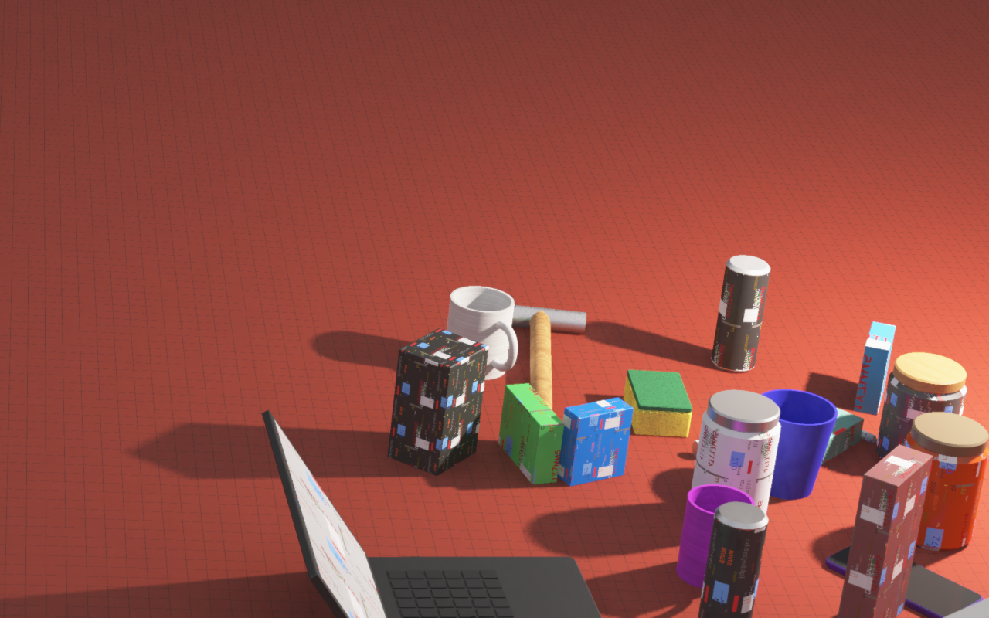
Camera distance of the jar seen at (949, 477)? 3.06 m.
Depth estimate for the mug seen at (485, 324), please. I'd estimate 3.34 m.
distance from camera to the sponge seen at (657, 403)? Roughly 3.27 m from the viewpoint.
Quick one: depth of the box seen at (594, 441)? Its depth is about 3.14 m.
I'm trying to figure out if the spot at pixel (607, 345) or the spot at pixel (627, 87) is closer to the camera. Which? The spot at pixel (607, 345) is the nearer one.
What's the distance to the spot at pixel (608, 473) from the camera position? It's roughly 3.17 m from the lens.
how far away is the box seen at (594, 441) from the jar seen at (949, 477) Estimated: 0.38 m.
